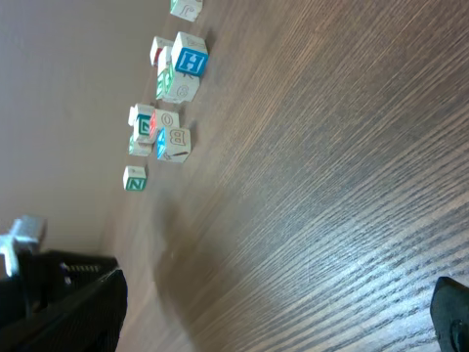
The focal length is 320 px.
As seen from the camera, a string stretched from the gripper to the horse cube at x=172, y=142 would run in which direction, left or right?
[1] right
[2] left
Answer: 2
Treating the picture as a map oriented with north at the top, which is further south: the blue-faced cube at x=190, y=53 or the horse cube at x=172, y=142?
[1] the blue-faced cube
[2] the horse cube
Answer: 2
